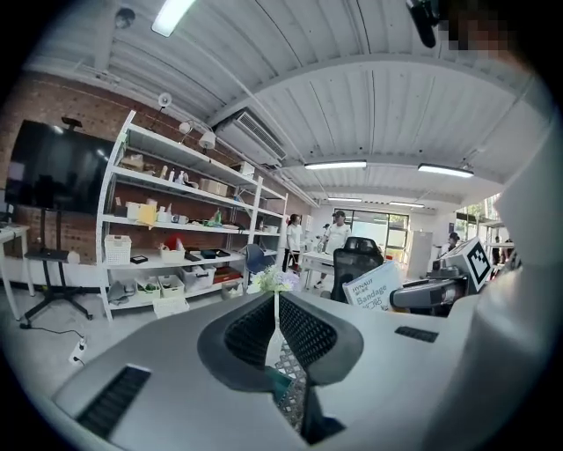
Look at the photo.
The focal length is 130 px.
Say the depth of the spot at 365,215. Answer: It's roughly 5112 millimetres from the lens.
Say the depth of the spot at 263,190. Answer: It's roughly 2496 millimetres from the lens.
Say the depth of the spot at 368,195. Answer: It's roughly 3893 millimetres from the lens.
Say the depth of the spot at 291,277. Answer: It's roughly 391 millimetres from the lens.
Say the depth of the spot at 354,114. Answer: It's roughly 1379 millimetres from the lens.
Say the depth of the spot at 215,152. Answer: It's roughly 2058 millimetres from the lens.
